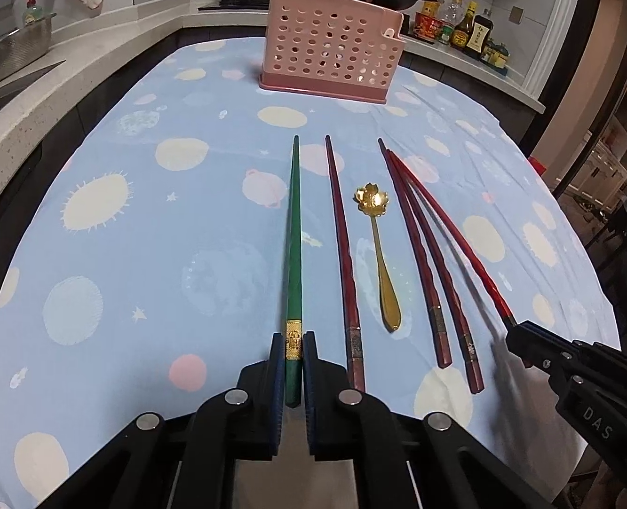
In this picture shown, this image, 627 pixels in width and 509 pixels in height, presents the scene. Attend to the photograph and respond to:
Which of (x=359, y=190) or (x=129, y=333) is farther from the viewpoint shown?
(x=359, y=190)

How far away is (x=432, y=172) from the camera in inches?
11.04

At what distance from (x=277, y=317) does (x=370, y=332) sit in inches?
2.12

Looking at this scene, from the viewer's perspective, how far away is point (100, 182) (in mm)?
190

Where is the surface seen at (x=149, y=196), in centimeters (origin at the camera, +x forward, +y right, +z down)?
(19.0, -12.2, -4.5)

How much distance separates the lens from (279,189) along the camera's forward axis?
216 mm

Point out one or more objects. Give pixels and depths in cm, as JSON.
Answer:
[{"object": "green chopstick", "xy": [294, 243], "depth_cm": 17.9}, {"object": "pink holder", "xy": [330, 62], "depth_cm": 31.2}, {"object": "blue tablecloth", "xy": [128, 262], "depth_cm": 15.6}]

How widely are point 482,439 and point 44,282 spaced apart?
302mm

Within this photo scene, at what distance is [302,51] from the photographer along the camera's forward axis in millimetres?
298

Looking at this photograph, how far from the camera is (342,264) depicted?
0.605 ft

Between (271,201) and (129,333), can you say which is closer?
(129,333)

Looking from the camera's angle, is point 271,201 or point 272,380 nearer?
point 272,380

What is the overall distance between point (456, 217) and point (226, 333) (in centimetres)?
21.7

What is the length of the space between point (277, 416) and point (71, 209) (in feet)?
0.737

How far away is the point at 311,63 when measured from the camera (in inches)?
12.27

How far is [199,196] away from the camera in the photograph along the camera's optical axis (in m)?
0.198

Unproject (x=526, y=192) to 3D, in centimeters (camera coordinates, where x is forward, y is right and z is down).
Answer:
(32.7, 30.6, -9.0)

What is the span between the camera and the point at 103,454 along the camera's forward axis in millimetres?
41
